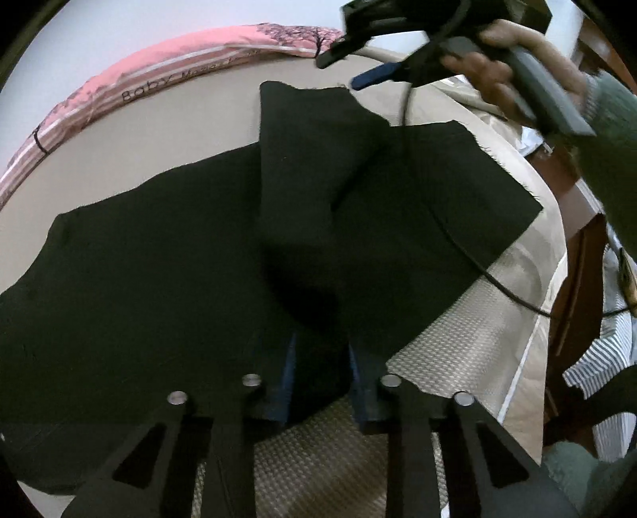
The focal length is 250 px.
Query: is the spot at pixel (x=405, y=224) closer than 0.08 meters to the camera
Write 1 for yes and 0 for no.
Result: 0
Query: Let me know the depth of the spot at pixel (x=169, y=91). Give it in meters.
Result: Roughly 0.272 meters.
